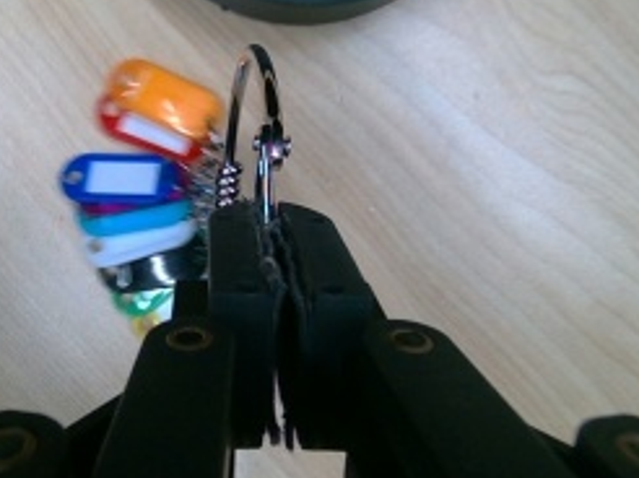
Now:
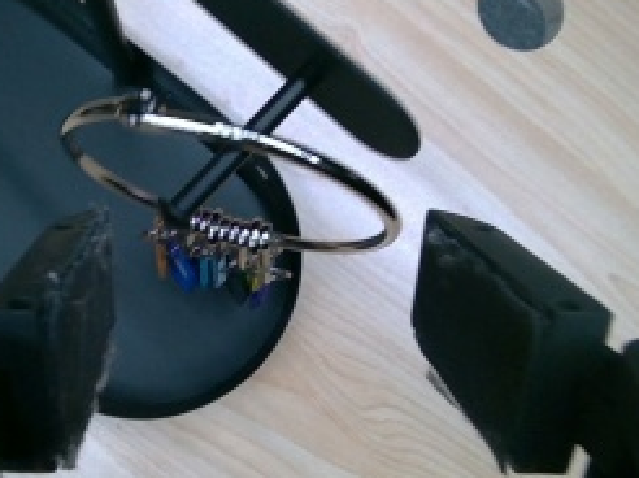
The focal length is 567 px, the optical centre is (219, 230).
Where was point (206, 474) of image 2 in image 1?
[333, 121]
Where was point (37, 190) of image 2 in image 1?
out of view
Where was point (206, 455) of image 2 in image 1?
[336, 99]
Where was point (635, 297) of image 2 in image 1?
out of view
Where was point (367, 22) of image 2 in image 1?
out of view
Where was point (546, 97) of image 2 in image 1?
out of view
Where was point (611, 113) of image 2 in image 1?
out of view
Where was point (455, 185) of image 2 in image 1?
out of view
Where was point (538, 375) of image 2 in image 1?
on the gripper
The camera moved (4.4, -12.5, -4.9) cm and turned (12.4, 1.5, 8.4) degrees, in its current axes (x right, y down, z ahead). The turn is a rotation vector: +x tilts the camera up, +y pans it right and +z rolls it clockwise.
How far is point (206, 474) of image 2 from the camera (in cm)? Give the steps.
In image 1: (333, 121)
Lens distortion: small
Corrected for the turn = (333, 121) rotated by (-12.4, -1.5, -8.4) degrees = (308, 231)
Disparity in y = 231 - 474 = -243 px
Pixels from centre = 231 - 230 = 1 px
Depth = (focal length · move down - pixels from centre · move ahead) / disparity = (567 · (-12.5) - 1 · (-4.9)) / (-243) = (-7087.5 - (-4.9)) / (-243) = -7082.6 / (-243) = 29.1 cm
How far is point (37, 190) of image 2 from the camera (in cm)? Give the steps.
In image 1: out of view, so can't triangulate
Estimated depth ≈ 30.1 cm
